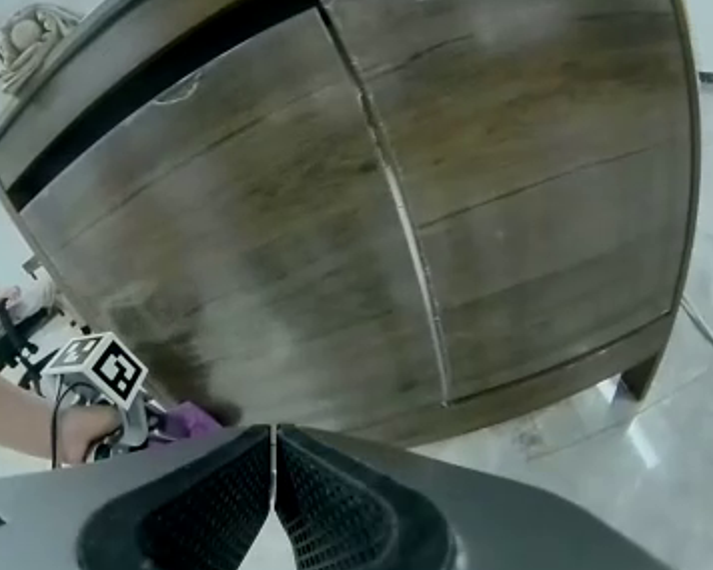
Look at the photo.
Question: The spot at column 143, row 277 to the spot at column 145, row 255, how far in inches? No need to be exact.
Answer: 1 in.

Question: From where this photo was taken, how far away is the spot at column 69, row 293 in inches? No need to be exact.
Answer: 10 in.

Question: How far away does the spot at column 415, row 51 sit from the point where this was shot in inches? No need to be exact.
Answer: 8 in.

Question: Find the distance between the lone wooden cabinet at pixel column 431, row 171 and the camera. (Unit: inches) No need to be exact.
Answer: 10 in.

